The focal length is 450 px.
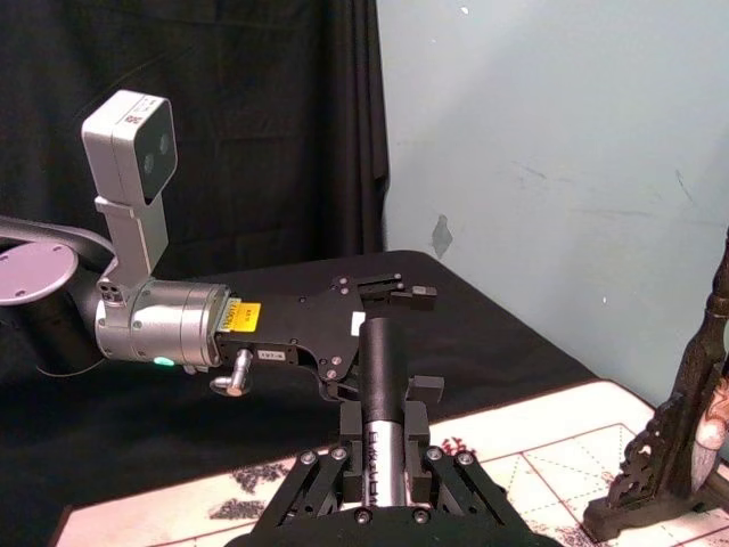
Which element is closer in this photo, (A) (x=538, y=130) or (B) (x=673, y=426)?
(B) (x=673, y=426)

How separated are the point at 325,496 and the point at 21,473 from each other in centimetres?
36.1

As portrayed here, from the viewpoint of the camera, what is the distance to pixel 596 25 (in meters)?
0.409

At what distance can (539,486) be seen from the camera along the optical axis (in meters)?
0.331

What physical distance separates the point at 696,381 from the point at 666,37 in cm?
27.2

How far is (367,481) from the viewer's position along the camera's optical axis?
14.6 centimetres

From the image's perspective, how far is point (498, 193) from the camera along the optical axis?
58.5 centimetres

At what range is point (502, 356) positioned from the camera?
1.604ft

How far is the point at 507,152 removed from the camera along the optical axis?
0.556m

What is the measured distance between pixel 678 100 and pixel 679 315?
172 millimetres

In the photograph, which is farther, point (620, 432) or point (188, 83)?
point (188, 83)

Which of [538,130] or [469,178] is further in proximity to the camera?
[469,178]

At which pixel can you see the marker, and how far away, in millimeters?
(378, 415), 158 millimeters

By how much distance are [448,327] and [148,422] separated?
0.341 m

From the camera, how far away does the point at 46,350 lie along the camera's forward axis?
0.973 ft

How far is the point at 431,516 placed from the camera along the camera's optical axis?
0.112 meters

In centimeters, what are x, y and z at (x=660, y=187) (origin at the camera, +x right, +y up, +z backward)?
(25.0, 7.2, -37.2)

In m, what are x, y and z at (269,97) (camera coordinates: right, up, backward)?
(-0.172, 0.328, -0.834)
